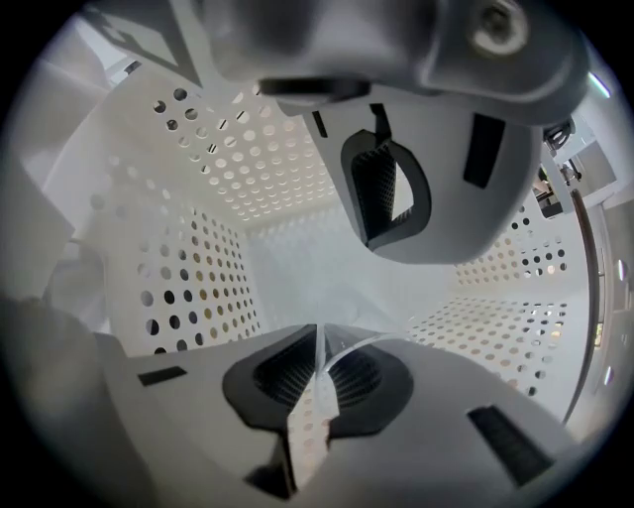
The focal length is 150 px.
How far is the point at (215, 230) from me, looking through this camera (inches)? 5.9
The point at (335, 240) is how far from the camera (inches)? 9.0
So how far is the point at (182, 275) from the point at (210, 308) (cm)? 3.8
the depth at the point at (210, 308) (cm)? 11.0
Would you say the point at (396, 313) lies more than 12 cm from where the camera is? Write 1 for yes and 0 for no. 1
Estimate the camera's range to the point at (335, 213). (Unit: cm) 23.5
